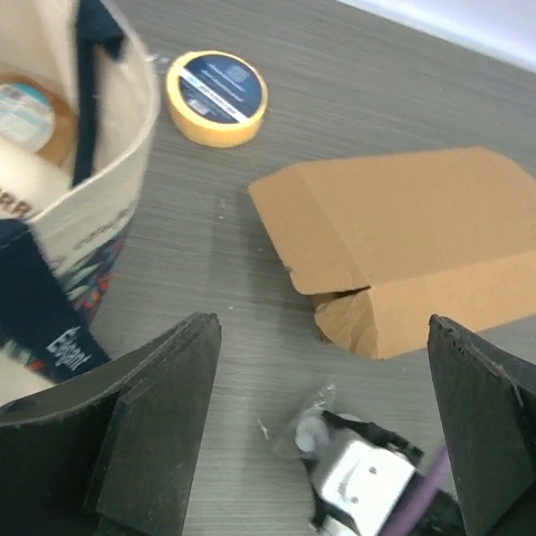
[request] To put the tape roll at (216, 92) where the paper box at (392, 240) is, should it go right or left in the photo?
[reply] right
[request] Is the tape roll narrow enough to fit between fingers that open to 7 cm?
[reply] No.
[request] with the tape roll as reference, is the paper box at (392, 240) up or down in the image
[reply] down
